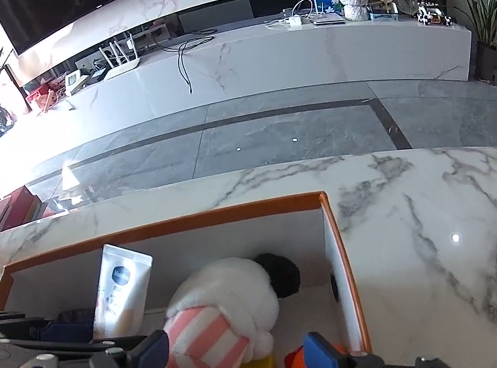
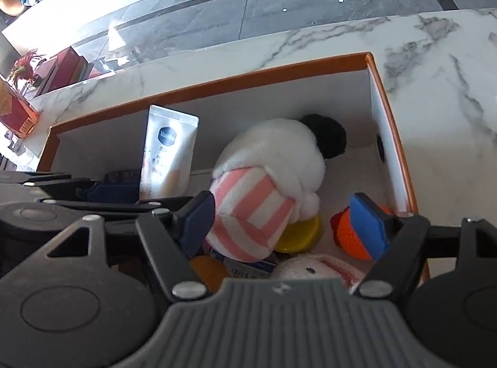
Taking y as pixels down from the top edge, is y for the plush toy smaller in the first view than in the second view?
No
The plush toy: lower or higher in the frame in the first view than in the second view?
Lower
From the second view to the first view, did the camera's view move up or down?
Up
